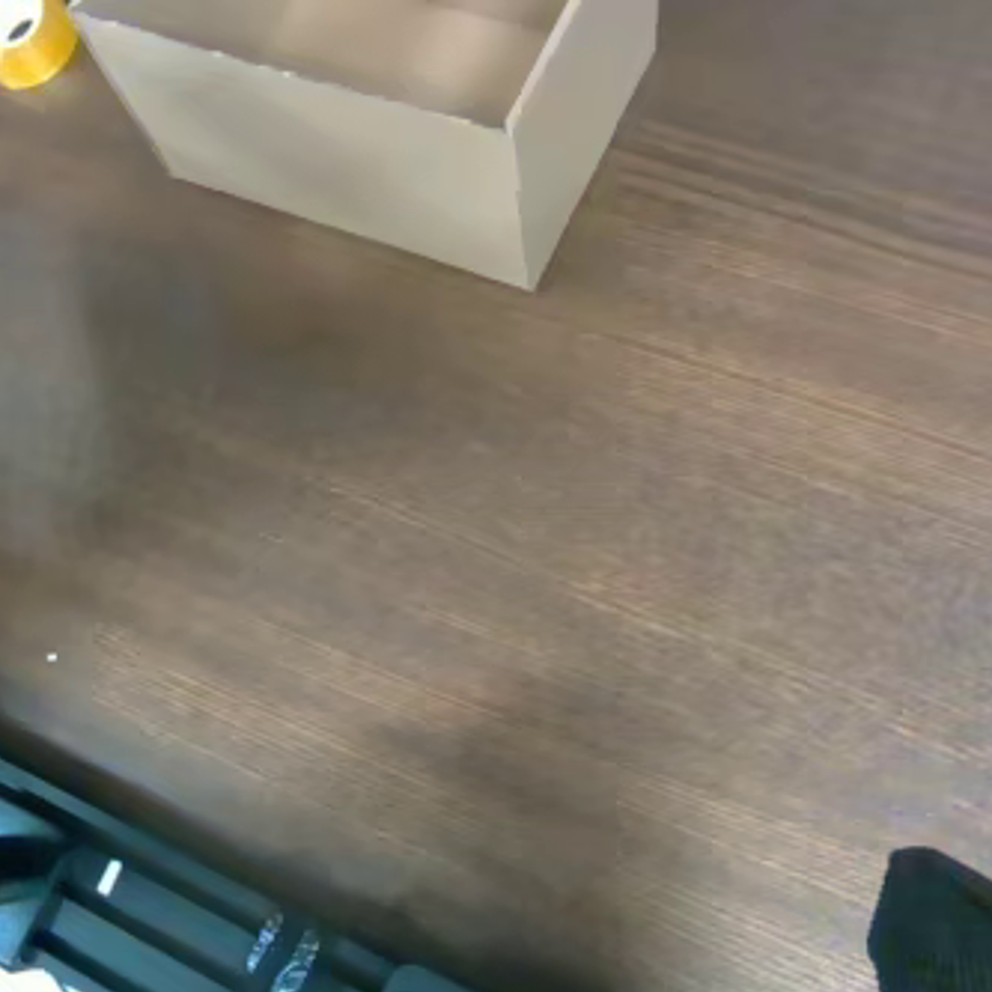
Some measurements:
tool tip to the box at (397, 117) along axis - 0.30 metres.
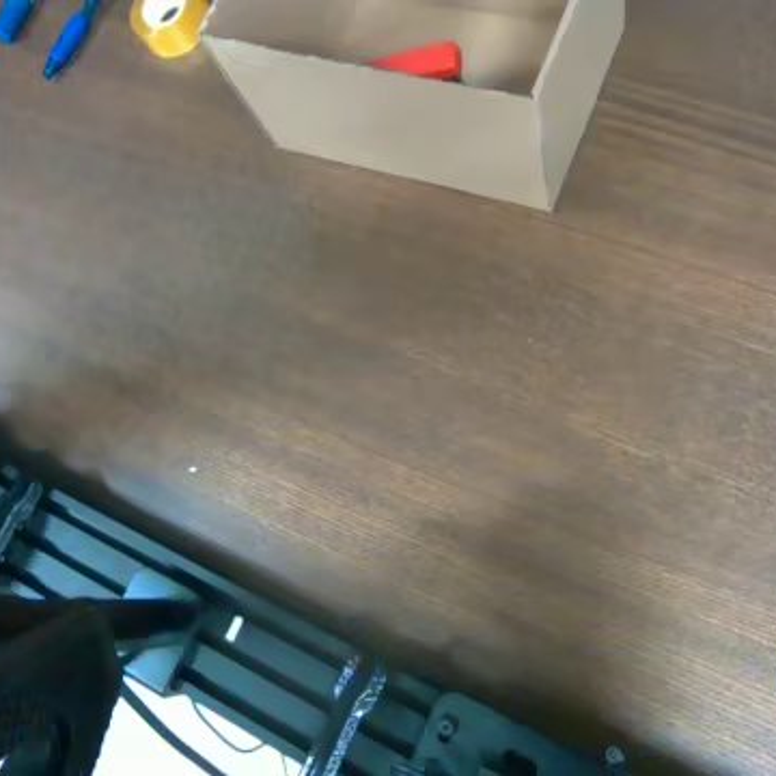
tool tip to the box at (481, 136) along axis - 0.31 metres.
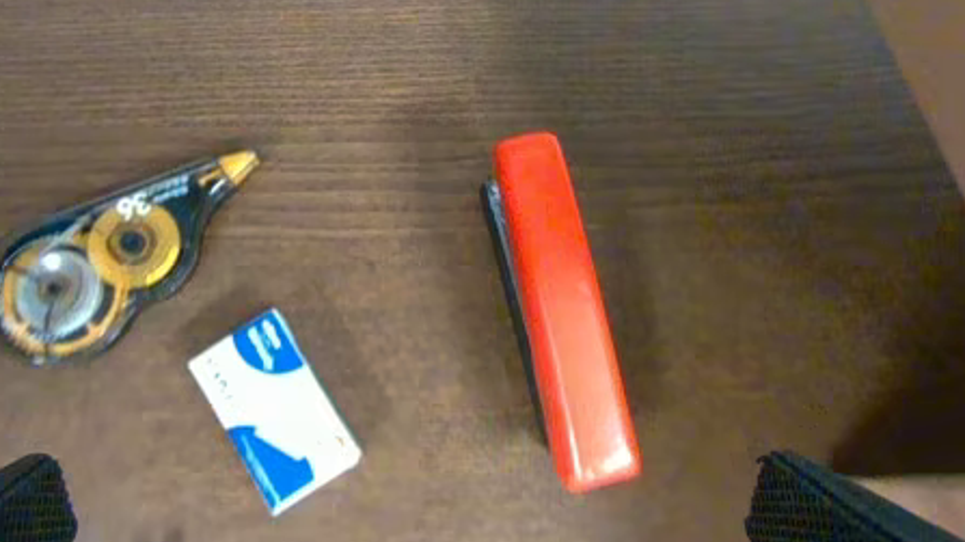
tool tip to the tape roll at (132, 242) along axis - 0.13 metres.
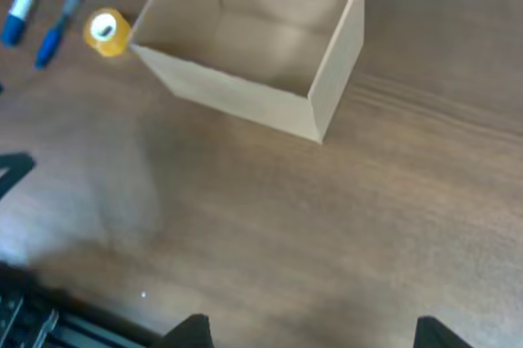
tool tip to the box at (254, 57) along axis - 0.40 metres.
